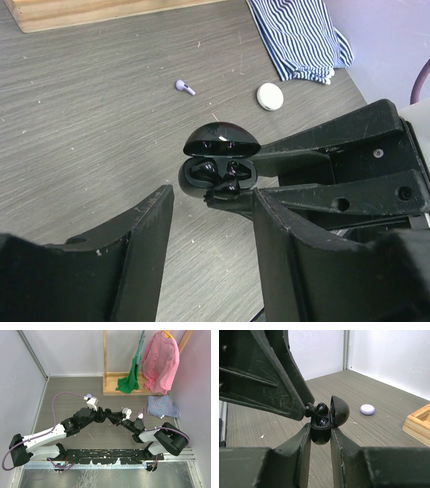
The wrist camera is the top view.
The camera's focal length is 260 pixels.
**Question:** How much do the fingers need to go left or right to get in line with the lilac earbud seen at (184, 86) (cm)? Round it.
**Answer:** 4 cm left

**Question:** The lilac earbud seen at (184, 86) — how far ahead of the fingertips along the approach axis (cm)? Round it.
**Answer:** 26 cm

